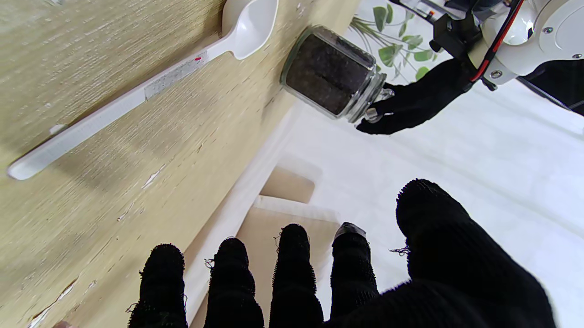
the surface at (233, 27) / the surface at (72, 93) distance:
10.1cm
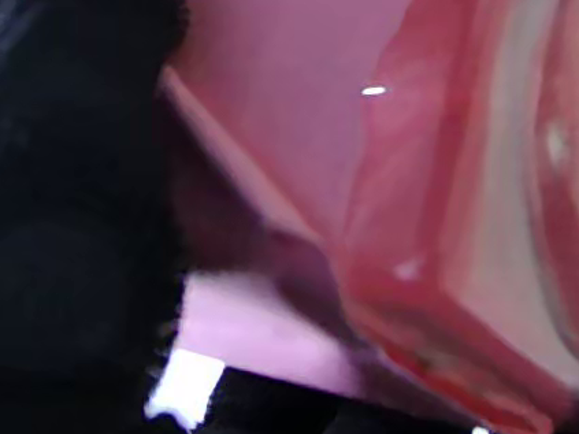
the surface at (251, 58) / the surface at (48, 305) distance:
3.6cm
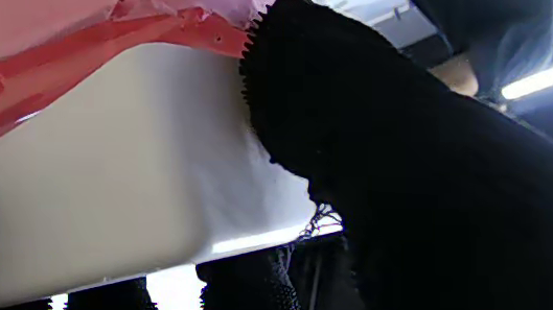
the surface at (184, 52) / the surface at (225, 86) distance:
0.9cm
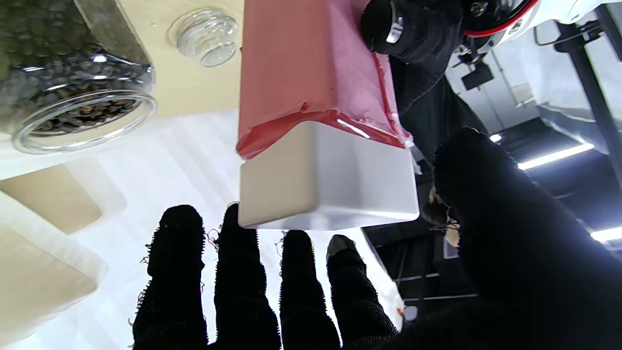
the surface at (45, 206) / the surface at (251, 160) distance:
49.3cm
